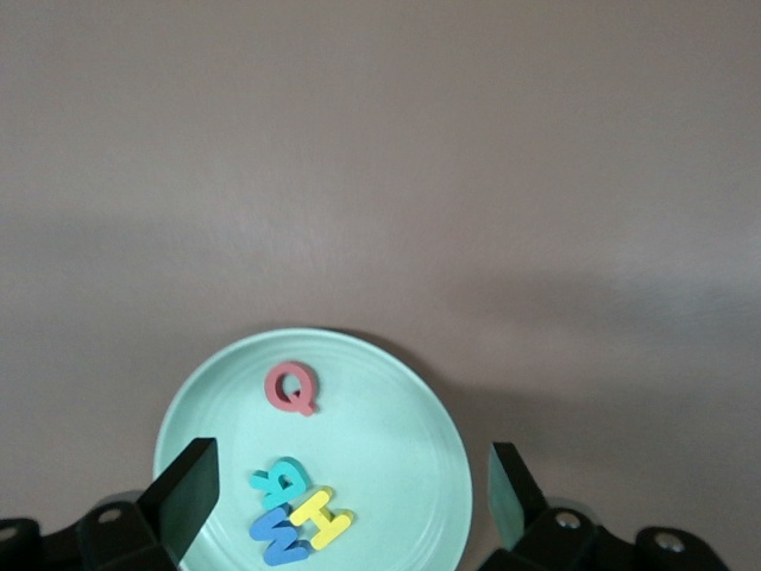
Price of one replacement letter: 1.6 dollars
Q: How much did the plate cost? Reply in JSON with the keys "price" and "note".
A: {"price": null, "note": "The photo doesn't show what the plate cost, so I can't tell."}
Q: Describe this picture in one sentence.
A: A robot gripper's two black jaws frame a pale green plate holding red, teal, yellow and blue toy letters on a plain grayish-brown surface.
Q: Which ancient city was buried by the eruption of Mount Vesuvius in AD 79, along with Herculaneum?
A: Pompeii
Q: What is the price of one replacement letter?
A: 1.6 dollars
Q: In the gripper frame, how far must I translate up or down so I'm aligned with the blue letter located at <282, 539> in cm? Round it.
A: 11 centimeters down
